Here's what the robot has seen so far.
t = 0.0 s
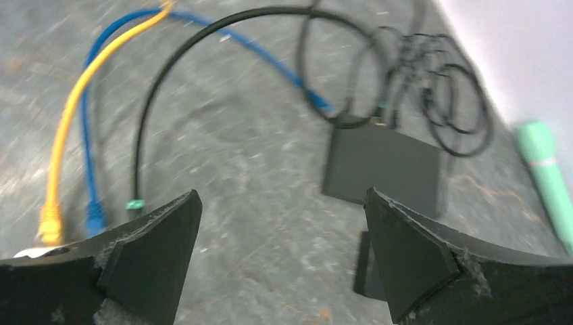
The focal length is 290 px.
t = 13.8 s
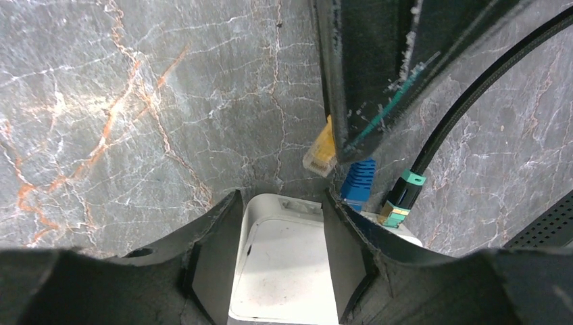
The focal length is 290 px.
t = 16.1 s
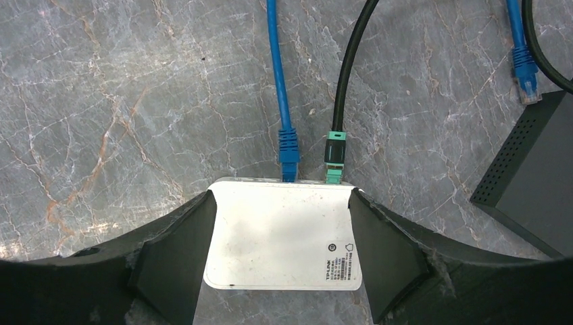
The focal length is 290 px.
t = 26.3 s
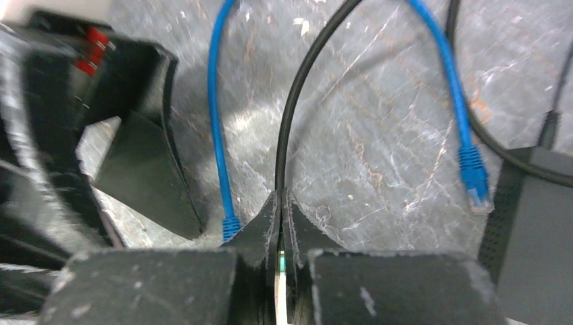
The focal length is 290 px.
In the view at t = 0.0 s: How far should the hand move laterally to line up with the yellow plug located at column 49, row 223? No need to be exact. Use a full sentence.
Relative to the jaws, the side-to-side position of the yellow plug located at column 49, row 223 is 0.18 metres left.
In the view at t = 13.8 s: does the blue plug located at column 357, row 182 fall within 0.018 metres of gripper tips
no
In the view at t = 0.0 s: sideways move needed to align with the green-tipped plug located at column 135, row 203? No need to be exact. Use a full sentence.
Compared with the fingertips, the green-tipped plug located at column 135, row 203 sits off to the side by 0.13 metres left.
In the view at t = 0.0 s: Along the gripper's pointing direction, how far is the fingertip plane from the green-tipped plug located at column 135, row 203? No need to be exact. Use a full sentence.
Projected onto the approach axis, the distance from the fingertips to the green-tipped plug located at column 135, row 203 comes to 0.05 metres.
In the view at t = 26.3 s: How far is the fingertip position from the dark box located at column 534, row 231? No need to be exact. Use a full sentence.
The dark box located at column 534, row 231 lies roughly 0.15 metres from the fingertips.
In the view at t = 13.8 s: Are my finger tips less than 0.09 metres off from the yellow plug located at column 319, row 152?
yes
